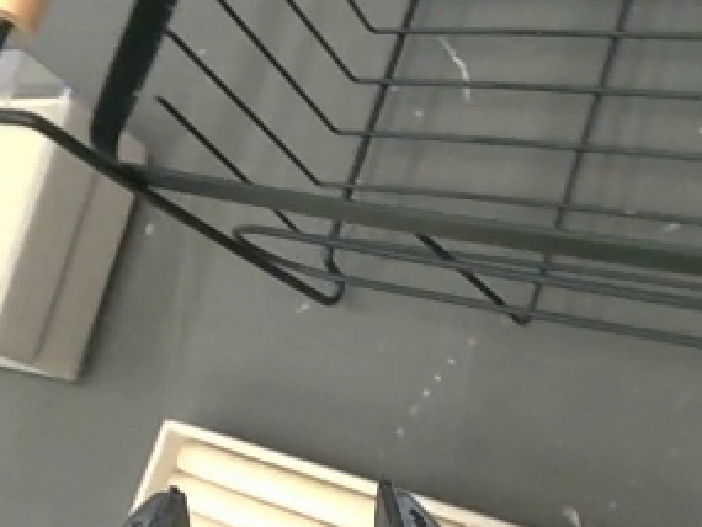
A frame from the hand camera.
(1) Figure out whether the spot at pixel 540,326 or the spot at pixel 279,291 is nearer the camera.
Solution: spot at pixel 540,326
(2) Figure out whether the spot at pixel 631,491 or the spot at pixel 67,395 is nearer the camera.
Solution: spot at pixel 631,491
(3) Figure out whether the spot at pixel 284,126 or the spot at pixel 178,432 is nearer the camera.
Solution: spot at pixel 178,432
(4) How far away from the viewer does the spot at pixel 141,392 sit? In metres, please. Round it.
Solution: 0.48
